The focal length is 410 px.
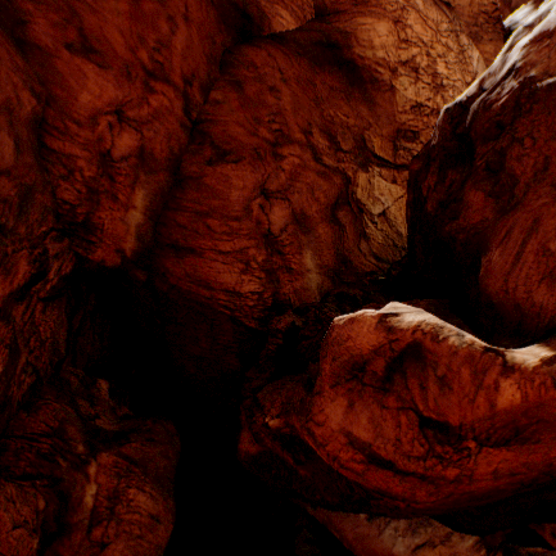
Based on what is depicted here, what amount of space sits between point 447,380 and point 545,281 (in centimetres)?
192

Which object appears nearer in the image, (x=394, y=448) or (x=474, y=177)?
(x=394, y=448)

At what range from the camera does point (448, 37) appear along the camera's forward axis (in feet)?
54.0

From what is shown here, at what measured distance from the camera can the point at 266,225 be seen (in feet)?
45.2

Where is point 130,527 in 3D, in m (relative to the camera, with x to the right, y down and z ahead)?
(-4.20, 7.21, 11.66)

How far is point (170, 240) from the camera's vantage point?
14847mm

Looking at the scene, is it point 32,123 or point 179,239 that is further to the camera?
point 179,239

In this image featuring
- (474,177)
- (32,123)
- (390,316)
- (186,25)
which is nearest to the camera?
(390,316)

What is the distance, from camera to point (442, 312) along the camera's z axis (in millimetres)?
9473

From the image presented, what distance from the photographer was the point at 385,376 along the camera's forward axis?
20.0 feet

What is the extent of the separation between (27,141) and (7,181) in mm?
1621

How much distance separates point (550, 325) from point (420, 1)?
50.9ft

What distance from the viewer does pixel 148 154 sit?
13925 mm

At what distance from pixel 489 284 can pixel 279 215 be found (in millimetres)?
8643

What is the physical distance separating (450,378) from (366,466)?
7.67 ft

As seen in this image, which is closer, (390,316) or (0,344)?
(390,316)

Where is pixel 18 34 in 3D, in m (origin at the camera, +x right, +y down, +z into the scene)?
(-6.82, -6.42, 12.77)

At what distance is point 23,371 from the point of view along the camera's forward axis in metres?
12.6

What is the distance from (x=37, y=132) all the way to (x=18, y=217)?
273 centimetres

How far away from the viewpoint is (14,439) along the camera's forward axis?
12.1 meters

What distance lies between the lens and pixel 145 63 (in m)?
13.2

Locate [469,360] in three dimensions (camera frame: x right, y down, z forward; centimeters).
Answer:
(250, 107, 500)

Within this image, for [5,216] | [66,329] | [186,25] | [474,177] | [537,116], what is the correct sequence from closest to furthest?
[537,116] → [474,177] → [5,216] → [186,25] → [66,329]
